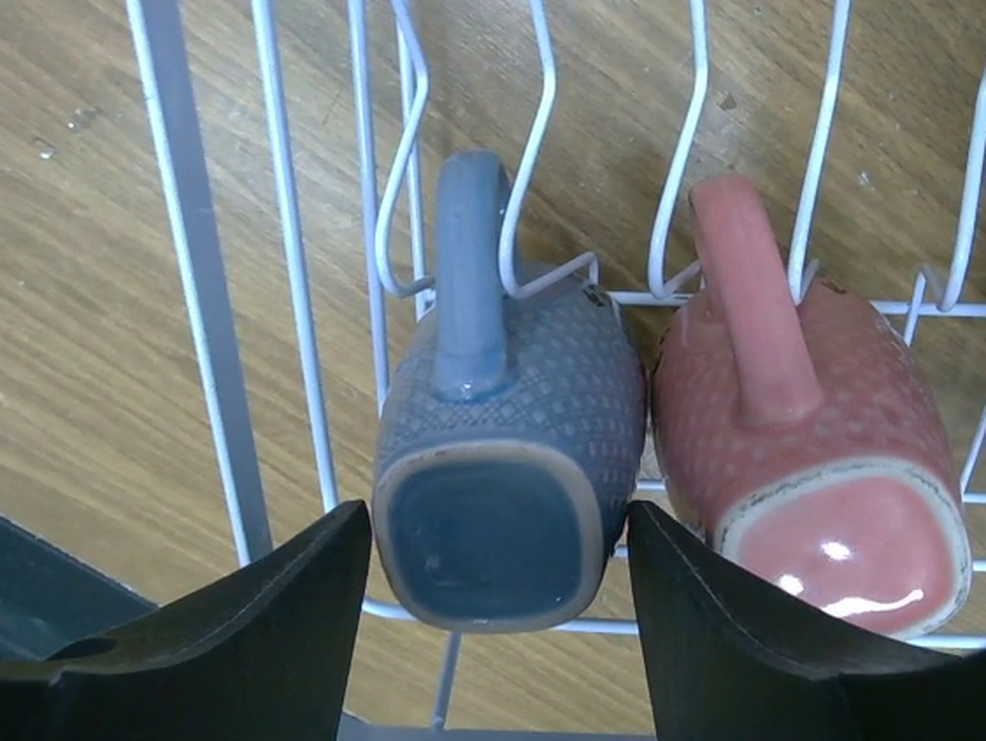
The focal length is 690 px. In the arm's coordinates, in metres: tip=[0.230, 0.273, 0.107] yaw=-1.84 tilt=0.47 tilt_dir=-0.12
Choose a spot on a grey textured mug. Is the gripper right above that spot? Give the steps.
Grey textured mug: at (513, 411)
Where the gripper would land: (496, 516)
Gap right in the picture ≈ 0.005 m
Gap up in the picture ≈ 0.029 m
Picture right, in the arm's axes = (cos(yaw), sin(yaw)) = (cos(-1.84), sin(-1.84)) = (-0.266, -0.964)
Picture up, in the arm's axes = (-sin(yaw), cos(yaw)) = (0.964, -0.266)
Move = gap right × picture right + gap up × picture up = 0.005 × (-0.266, -0.964) + 0.029 × (0.964, -0.266) = (0.027, -0.013) m
New position = tip + move = (0.230, 0.273) + (0.027, -0.013) = (0.257, 0.260) m
Length of the move = √(0.027² + (-0.013)²) = 0.030 m
Lined up (within 0.02 m)? 0.030 ≥ 0.02, so no
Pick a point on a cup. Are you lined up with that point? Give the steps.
Cup: at (802, 439)
Where the gripper would land: (496, 516)
Gap right in the picture ≈ 0.056 m
Gap up in the picture ≈ 0.026 m
Picture right, in the arm's axes = (cos(yaw), sin(yaw)) = (cos(-1.84), sin(-1.84)) = (-0.266, -0.964)
Picture up, in the arm's axes = (-sin(yaw), cos(yaw)) = (0.964, -0.266)
Move = gap right × picture right + gap up × picture up = 0.056 × (-0.266, -0.964) + 0.026 × (0.964, -0.266) = (0.010, -0.061) m
New position = tip + move = (0.230, 0.273) + (0.010, -0.061) = (0.240, 0.212) m
Length of the move = √(0.010² + (-0.061)²) = 0.062 m
Lined up (within 0.02 m)? 0.062 ≥ 0.02, so no
